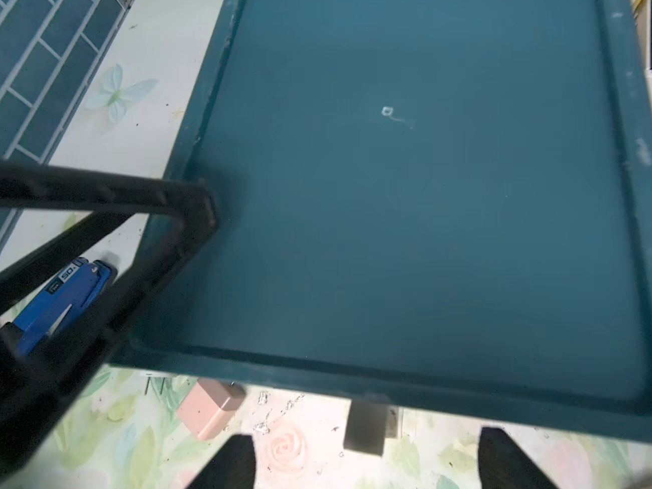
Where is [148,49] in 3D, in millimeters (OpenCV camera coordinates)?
(-280, -289, 571)

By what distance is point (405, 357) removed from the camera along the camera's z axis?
99mm

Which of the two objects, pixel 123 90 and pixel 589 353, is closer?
pixel 589 353

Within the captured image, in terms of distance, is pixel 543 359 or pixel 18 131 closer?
pixel 543 359

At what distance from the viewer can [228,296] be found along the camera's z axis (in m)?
0.121

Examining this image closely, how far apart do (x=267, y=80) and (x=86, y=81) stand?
2.060ft

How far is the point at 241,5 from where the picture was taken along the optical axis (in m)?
0.171

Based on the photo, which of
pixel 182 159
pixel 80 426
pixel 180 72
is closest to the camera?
pixel 182 159

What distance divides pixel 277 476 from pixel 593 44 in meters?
0.349

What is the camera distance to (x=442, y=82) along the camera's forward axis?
12.8cm

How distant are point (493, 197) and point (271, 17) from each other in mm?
131

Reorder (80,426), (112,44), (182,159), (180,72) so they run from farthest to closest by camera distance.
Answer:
(112,44) → (180,72) → (80,426) → (182,159)

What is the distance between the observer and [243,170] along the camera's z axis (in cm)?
13.7

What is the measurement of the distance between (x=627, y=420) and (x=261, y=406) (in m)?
0.301

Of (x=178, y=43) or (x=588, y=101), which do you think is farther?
(x=178, y=43)

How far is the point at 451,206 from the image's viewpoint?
0.110 metres

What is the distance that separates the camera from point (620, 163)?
0.100 meters

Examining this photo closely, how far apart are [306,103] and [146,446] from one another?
1.159 ft

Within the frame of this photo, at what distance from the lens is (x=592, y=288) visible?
3.60 inches

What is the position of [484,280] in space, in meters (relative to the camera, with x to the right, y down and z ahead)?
(0.049, 0.010, 0.100)

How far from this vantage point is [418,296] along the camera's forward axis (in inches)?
4.07

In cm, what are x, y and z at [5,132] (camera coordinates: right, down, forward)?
(-45.4, -14.9, 52.8)

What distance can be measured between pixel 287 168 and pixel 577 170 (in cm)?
10.0
